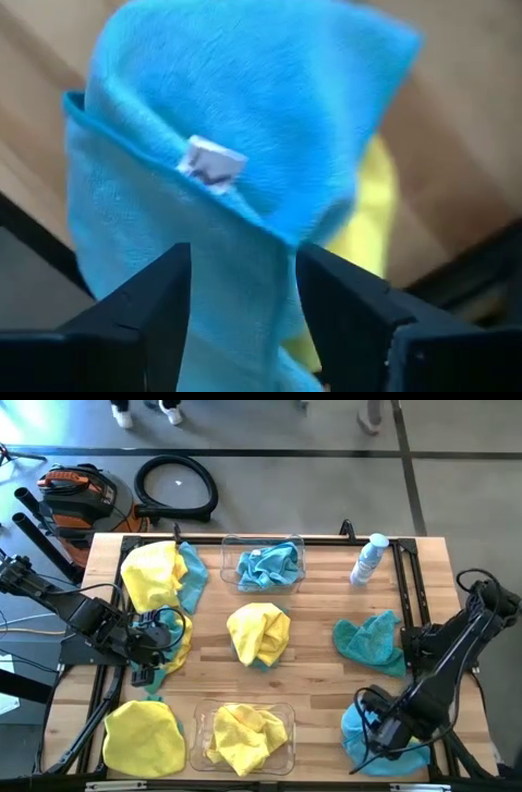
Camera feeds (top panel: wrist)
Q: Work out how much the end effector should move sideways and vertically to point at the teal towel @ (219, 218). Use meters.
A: left: 0.009 metres, then up: 0.004 metres
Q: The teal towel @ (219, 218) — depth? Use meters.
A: 0.127 metres
